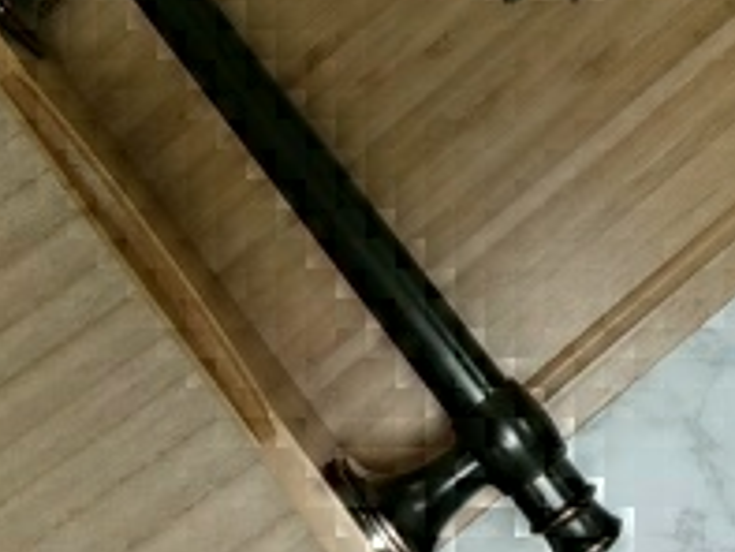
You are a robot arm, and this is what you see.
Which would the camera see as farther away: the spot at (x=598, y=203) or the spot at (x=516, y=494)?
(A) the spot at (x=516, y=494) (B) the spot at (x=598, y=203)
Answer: (B) the spot at (x=598, y=203)
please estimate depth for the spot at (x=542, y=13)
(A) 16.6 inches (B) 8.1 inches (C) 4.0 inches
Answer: (A) 16.6 inches
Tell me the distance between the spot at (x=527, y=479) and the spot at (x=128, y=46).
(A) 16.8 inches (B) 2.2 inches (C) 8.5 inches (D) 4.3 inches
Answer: (C) 8.5 inches
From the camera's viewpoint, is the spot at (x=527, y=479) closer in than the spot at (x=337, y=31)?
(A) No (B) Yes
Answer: (B) Yes
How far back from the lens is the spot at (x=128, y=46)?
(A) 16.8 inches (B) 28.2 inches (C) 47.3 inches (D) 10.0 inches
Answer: (A) 16.8 inches
